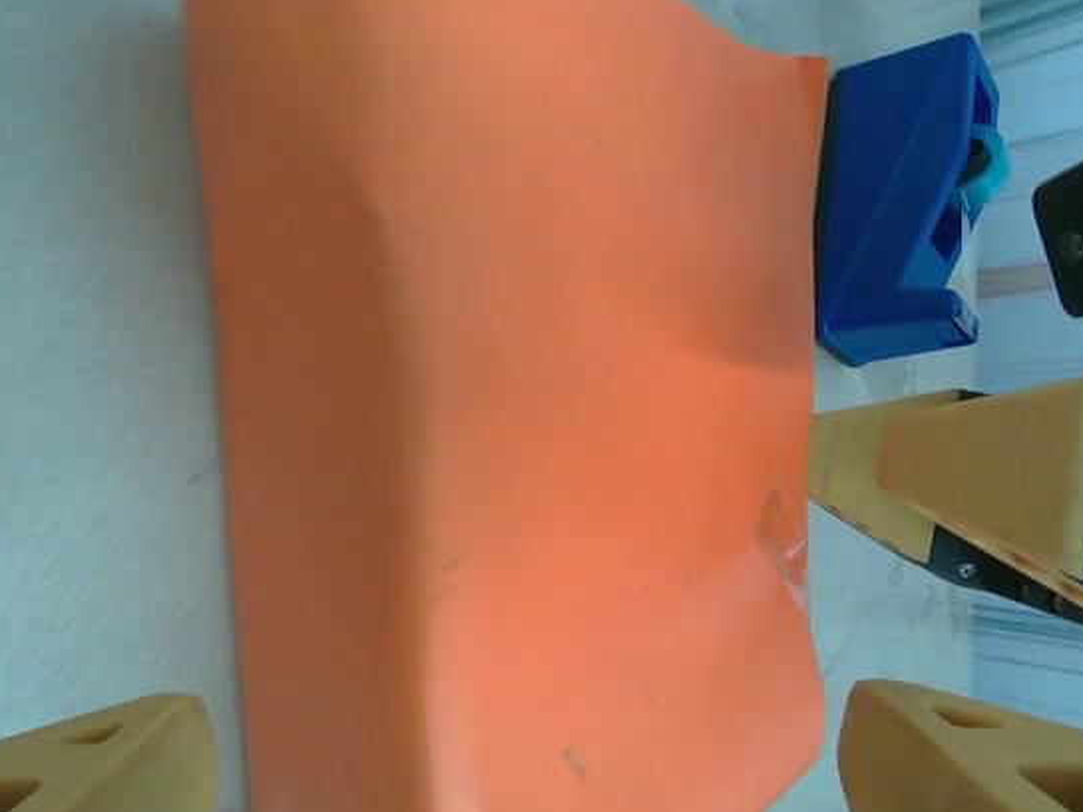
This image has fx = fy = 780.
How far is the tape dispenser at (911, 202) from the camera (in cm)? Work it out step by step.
Actual span ~ 15.3 cm
Endpoints: (911, 48), (911, 353)
Apparent span = 353 - 48 = 305 px
Distance = focal length * actual span / apparent span = 780 * 15.3 / 305 = 39.1 cm
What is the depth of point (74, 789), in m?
0.068
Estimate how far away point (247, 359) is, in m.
0.154
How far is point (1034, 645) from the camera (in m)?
0.650
